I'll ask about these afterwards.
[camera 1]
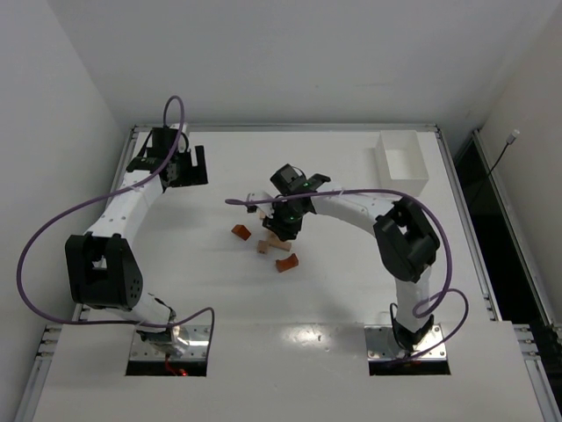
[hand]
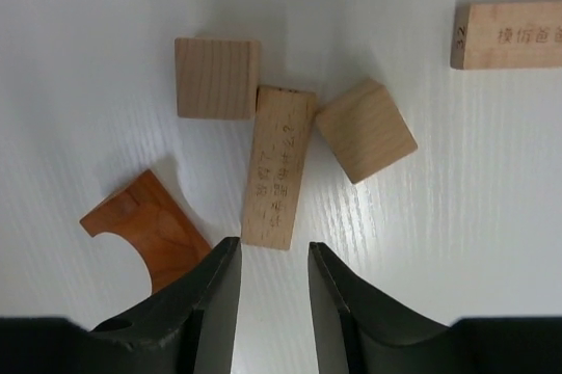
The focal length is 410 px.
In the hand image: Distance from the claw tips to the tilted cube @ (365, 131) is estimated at 6.0cm.
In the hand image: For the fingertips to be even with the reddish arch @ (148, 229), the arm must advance 3.8cm.
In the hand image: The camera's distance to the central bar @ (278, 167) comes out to 18.4cm.
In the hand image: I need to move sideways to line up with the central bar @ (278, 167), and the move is 0.4cm to the right.
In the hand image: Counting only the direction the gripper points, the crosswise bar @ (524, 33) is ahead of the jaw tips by 6.9cm.
